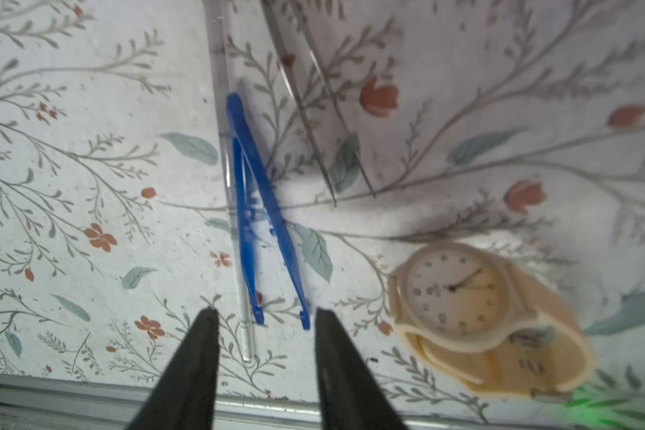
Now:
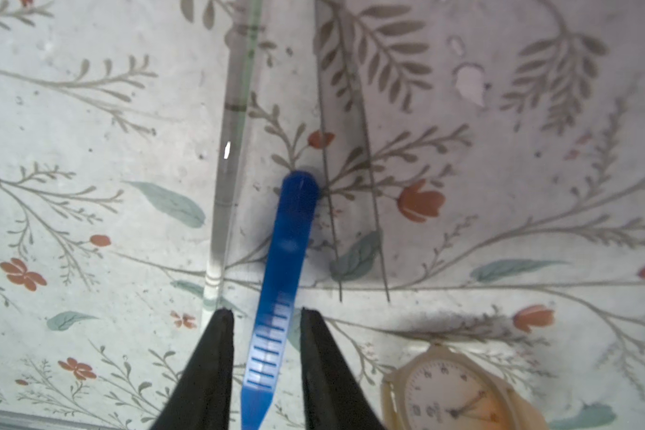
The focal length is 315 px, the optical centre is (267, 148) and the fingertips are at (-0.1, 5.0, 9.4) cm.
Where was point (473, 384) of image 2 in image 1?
[471, 265]
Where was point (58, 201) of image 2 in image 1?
[115, 164]
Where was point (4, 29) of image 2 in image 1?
[68, 37]
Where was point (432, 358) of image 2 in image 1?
[432, 251]
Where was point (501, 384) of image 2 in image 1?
[499, 261]
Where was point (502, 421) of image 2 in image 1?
[497, 288]
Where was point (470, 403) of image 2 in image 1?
[468, 278]
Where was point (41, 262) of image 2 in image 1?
[111, 223]
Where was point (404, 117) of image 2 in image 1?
[342, 25]
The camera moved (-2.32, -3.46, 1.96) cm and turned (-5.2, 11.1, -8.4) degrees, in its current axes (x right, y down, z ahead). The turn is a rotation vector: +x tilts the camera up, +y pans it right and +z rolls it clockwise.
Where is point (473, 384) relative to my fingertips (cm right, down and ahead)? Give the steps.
Same point in image 1: (471, 265)
Lens distortion: small
Corrected for the turn = (471, 265) rotated by (5.2, -11.1, 8.4) degrees = (374, 245)
Shift in y = 245 - 384 = -139 px
Pixels from centre = 245 - 148 = 97 px
Depth = (focal length * move down - pixels from centre * move ahead) / shift = (315 * (-3.46) - 97 * 1.96) / (-139) = (-1089.9 - 190.12) / (-139) = -1280.02 / (-139) = 9.2 cm
Right of the camera ~ 6.0 cm
Down from the camera ~ 6.5 cm
From the fingertips = (right, down, depth) - fingertips = (6.0, 6.5, 9.2) - (-0.1, 5.0, 9.4) = (6.1, 1.5, -0.2) cm
Is that point where the fingertips would close? no
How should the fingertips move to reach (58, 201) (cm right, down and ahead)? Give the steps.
Same point in image 1: (115, 164)
Lens distortion: small
Corrected for the turn = (115, 164) rotated by (5.2, -11.1, 8.4) degrees = (32, 105)
Shift in y = 105 - 201 = -96 px
Pixels from centre = 105 - 148 = -43 px
Depth = (focal length * move down - pixels from centre * move ahead) / shift = (315 * (-3.46) - (-43) * 1.96) / (-96) = (-1089.9 - (-84.28)) / (-96) = -1005.62 / (-96) = 10.5 cm
Right of the camera ~ -7.0 cm
Down from the camera ~ 1.6 cm
From the fingertips = (right, down, depth) - fingertips = (-7.0, 1.6, 10.5) - (-0.1, 5.0, 9.4) = (-6.9, -3.4, 1.1) cm
Is that point where the fingertips would close? no
